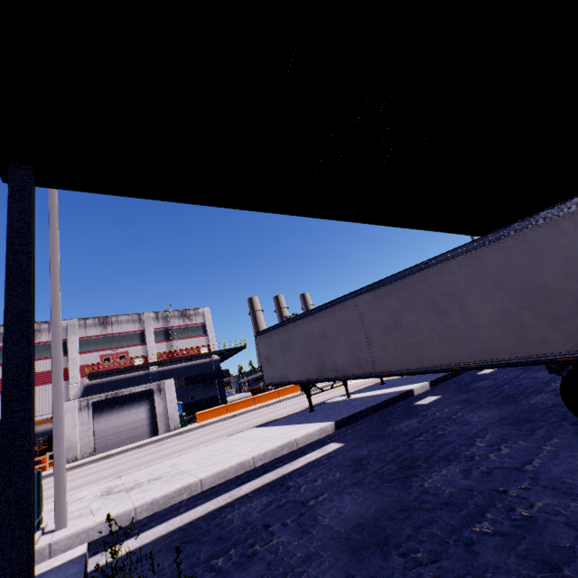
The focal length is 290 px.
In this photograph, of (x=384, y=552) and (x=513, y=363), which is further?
(x=513, y=363)

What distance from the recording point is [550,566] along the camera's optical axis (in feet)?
9.02

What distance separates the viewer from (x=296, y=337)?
12.6 meters

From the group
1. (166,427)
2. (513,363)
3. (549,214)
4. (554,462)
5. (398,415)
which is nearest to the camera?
(554,462)

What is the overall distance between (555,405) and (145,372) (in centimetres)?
3843

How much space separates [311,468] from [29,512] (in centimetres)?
521

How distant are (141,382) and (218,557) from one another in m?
36.1

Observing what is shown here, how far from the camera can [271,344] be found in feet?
47.2

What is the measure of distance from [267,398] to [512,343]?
1222 inches

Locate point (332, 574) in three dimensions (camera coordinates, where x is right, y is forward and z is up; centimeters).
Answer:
(50, 330, -326)

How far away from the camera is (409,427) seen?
7.89 metres

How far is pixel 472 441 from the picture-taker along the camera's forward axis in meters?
6.02

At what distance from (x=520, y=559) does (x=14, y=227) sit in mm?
7053

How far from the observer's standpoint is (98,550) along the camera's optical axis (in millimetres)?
5191

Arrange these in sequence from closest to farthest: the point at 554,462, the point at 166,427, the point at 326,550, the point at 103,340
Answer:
1. the point at 326,550
2. the point at 554,462
3. the point at 166,427
4. the point at 103,340

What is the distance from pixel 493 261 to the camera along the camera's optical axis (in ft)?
20.7

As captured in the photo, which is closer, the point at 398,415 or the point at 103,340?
the point at 398,415

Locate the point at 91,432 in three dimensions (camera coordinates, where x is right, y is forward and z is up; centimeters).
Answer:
(-1701, 2491, -1234)

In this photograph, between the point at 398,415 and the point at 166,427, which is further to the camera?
the point at 166,427

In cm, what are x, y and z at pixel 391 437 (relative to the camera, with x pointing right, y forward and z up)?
(264, 744, -382)

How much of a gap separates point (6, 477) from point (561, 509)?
6223 millimetres

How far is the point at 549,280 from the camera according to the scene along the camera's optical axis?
5566 mm

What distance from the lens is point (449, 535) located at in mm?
3484
